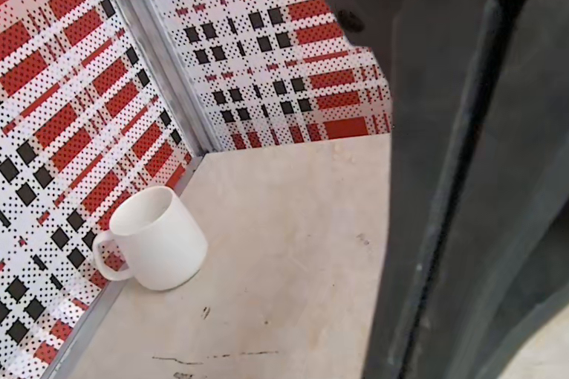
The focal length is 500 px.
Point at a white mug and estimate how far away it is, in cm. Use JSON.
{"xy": [156, 232], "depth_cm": 55.7}
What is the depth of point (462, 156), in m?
0.09
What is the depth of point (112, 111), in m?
0.72
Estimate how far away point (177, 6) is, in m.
0.74
